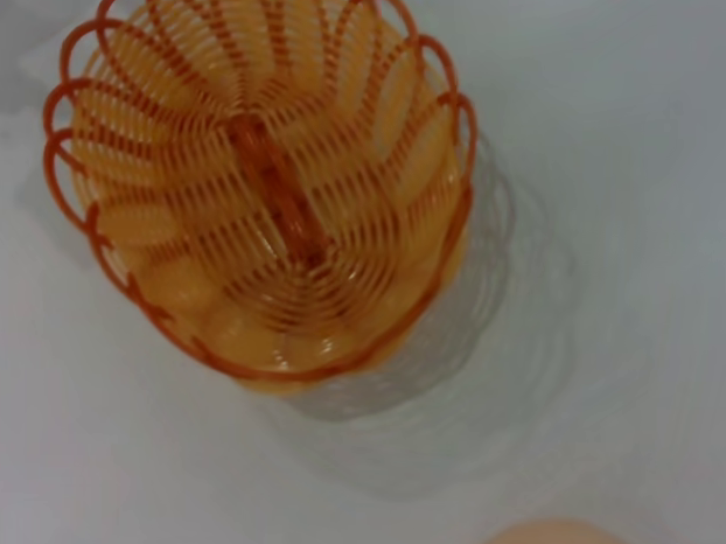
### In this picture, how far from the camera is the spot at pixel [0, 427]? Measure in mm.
244 mm

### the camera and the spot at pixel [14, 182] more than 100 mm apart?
yes

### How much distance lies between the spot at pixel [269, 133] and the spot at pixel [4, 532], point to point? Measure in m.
0.162 m

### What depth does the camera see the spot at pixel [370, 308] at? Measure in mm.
236 mm

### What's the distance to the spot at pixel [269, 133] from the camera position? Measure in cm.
27.0 cm

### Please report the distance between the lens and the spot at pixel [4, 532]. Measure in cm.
22.8 cm

